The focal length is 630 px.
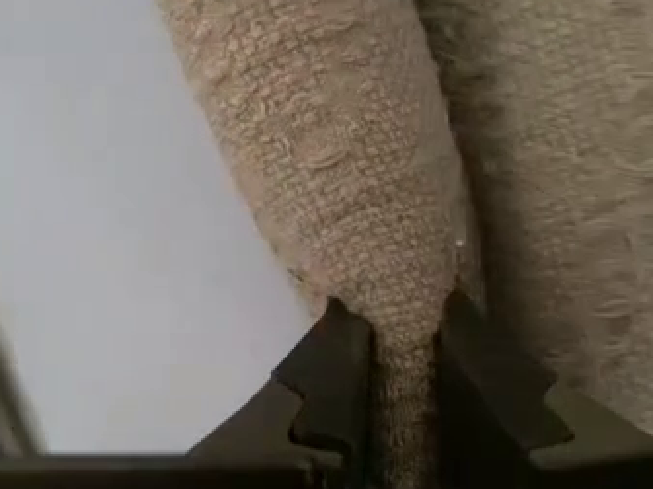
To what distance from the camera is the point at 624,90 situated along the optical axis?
0.097 metres

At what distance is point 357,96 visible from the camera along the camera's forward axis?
9.6cm

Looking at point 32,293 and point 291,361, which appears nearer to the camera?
point 291,361

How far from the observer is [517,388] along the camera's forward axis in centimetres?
7.3

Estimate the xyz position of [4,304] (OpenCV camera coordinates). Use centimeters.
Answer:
(-8.2, 1.5, 16.0)

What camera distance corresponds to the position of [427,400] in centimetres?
9.3

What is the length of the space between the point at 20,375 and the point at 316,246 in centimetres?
10.4

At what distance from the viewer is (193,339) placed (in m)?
0.137

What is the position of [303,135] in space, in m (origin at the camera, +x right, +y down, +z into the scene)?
(-0.004, -0.017, 0.097)

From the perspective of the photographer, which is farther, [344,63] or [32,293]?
[32,293]

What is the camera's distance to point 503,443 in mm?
67

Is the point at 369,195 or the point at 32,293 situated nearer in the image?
the point at 369,195

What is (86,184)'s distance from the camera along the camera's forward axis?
0.470ft

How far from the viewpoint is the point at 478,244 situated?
107 mm

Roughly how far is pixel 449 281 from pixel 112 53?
90 mm

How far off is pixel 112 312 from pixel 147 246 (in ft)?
0.063

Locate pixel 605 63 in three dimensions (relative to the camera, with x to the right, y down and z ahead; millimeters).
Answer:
(44, -29, 98)

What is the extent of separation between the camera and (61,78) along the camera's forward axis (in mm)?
143

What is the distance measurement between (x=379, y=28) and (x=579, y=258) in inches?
1.94

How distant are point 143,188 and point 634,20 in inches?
3.91
